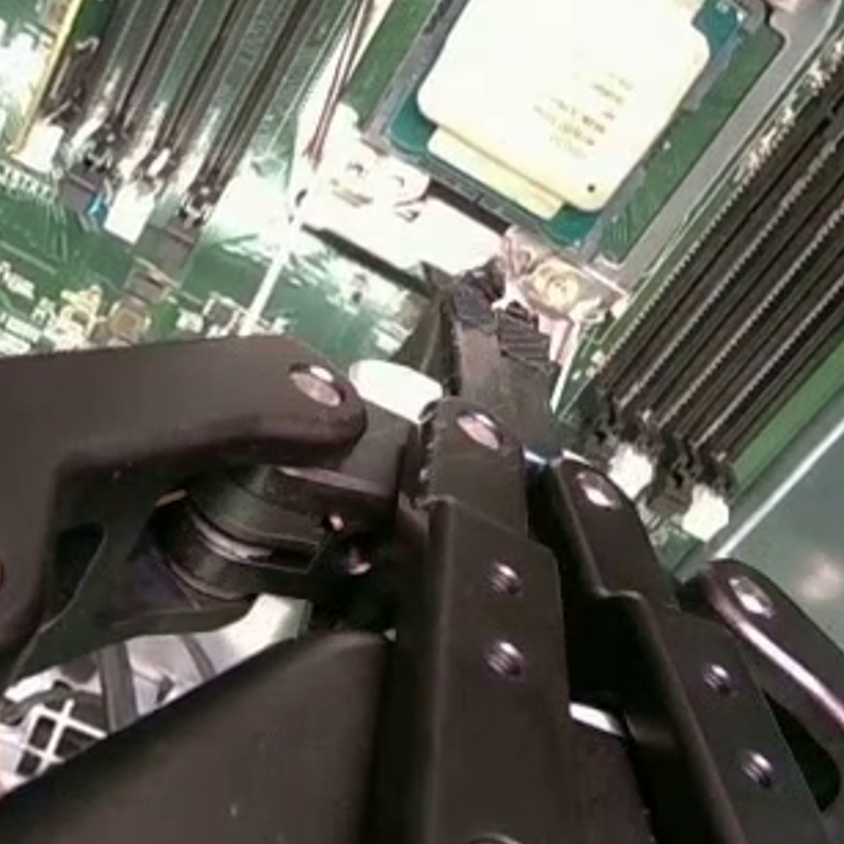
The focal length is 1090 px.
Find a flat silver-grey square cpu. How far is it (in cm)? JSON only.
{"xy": [575, 64], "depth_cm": 19.6}
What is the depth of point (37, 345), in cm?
24.1
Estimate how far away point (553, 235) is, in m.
0.216
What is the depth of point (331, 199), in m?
0.212
